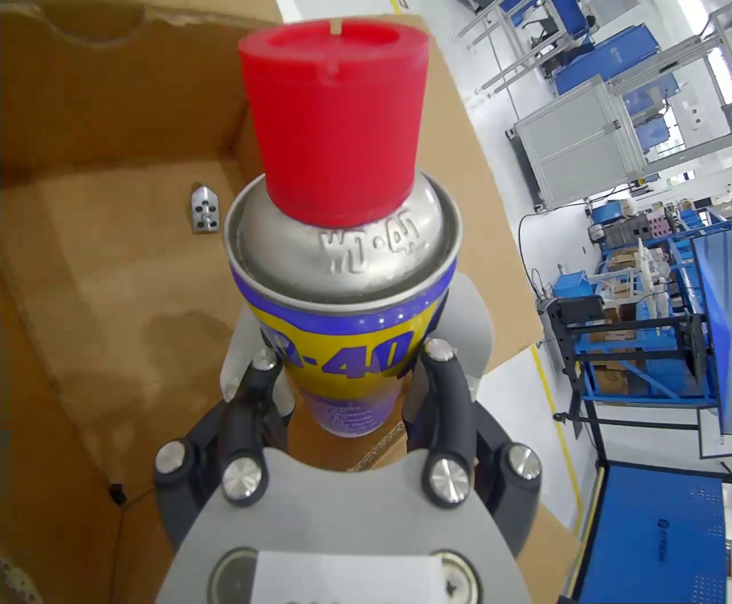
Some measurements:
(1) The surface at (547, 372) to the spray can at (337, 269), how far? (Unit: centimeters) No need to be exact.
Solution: 270 cm
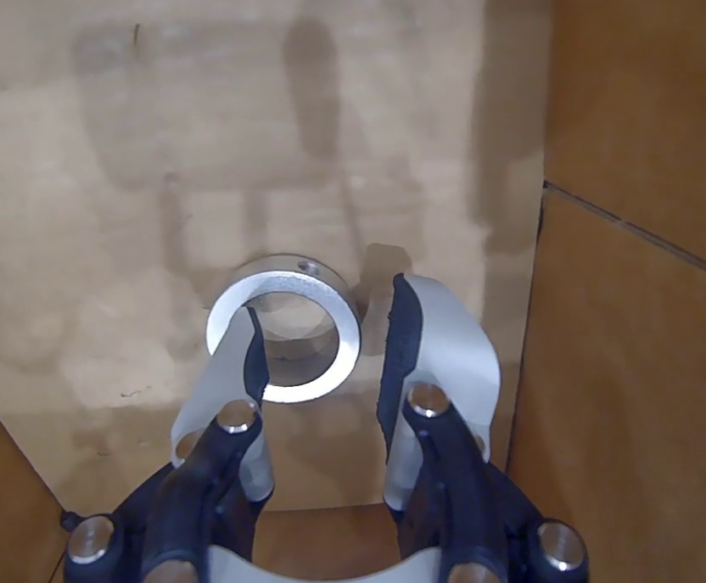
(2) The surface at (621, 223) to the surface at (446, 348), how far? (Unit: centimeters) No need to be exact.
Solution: 5 cm
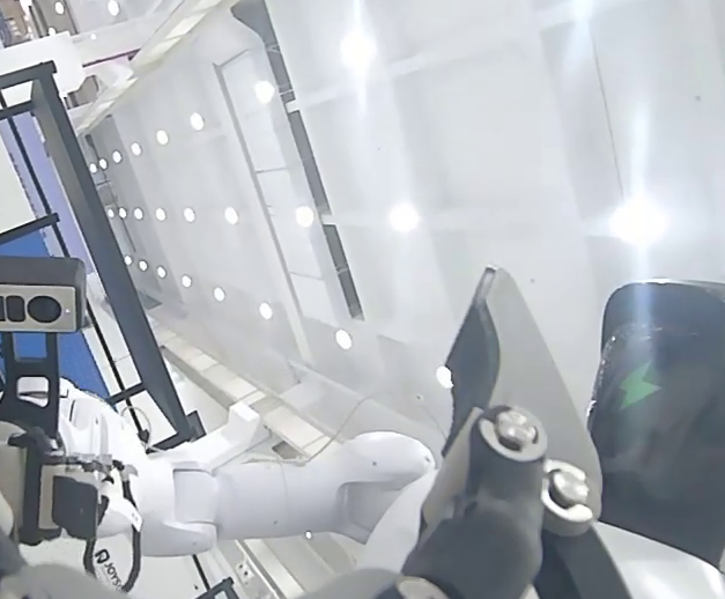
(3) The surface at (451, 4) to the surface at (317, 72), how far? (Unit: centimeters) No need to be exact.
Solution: 146 cm
